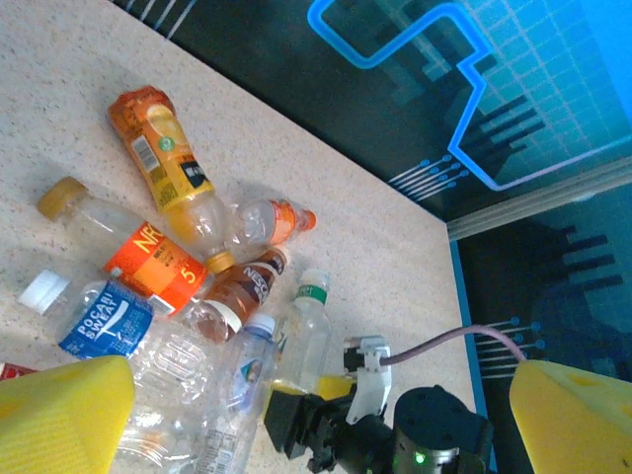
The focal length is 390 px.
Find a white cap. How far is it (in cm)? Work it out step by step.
Pixel: (46, 286)
Edges: (33, 281), (54, 300)
Apparent size = sqrt((54 - 33)^2 + (300 - 281)^2) = 28 px
Physical size ≈ 2.0 cm
Depth = focal length * physical size / apparent size = 390 * 2.0 / 28 = 27.9 cm
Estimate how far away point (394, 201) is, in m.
0.808
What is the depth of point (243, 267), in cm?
42.1
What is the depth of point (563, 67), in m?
0.567
